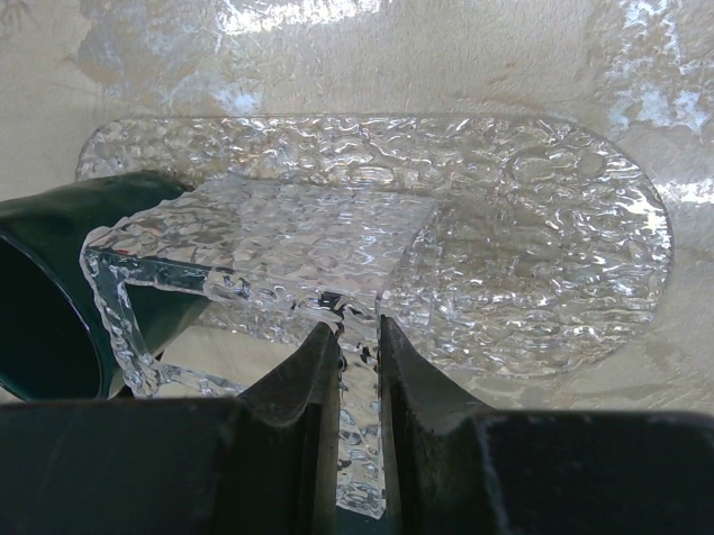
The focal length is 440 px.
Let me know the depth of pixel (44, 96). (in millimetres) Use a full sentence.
Looking through the camera, pixel (44, 96) is about 233mm away.
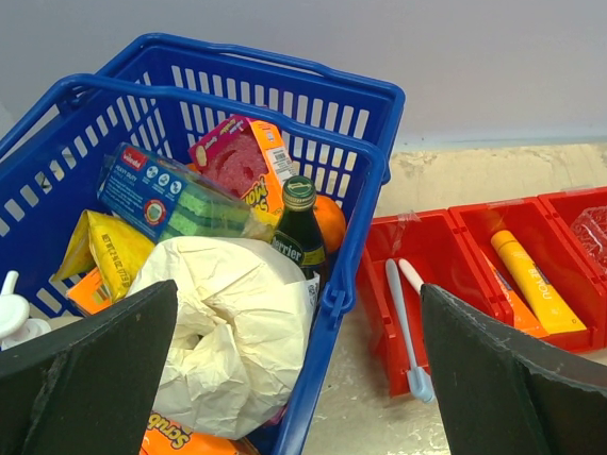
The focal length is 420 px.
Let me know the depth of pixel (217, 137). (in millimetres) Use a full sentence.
Looking through the camera, pixel (217, 137) is about 451mm away.
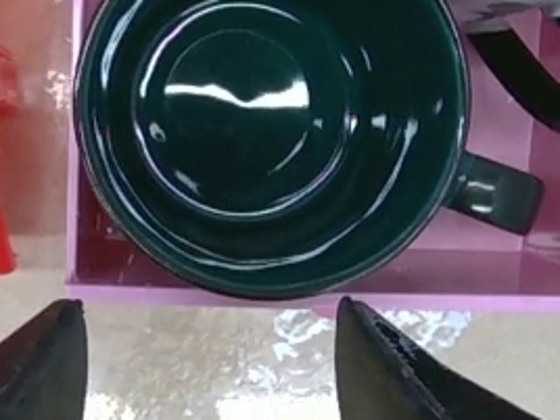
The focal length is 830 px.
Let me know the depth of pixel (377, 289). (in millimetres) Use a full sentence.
Looking through the camera, pixel (377, 289) is about 218mm away.
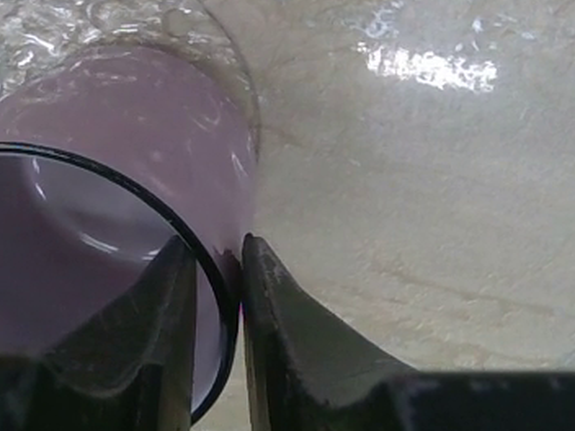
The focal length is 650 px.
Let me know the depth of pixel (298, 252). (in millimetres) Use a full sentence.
Looking through the camera, pixel (298, 252) is about 240mm away.
